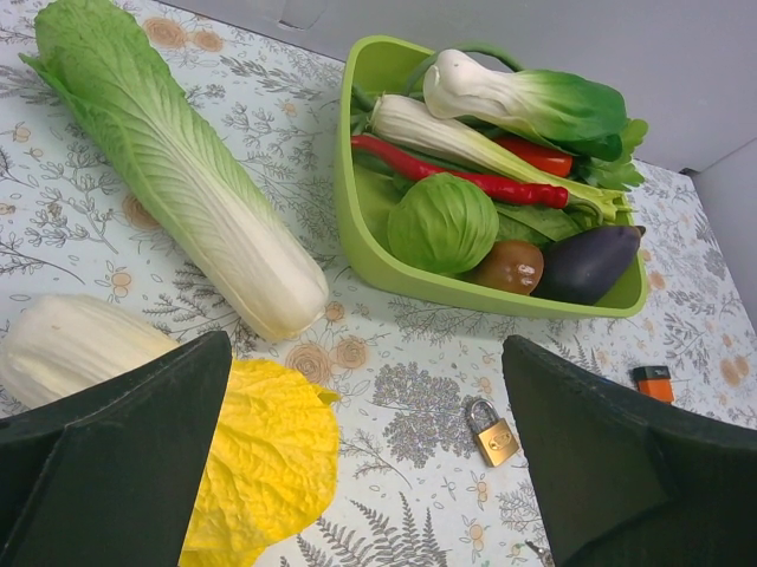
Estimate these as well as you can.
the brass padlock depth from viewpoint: 16.4in
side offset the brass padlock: 4.6in right
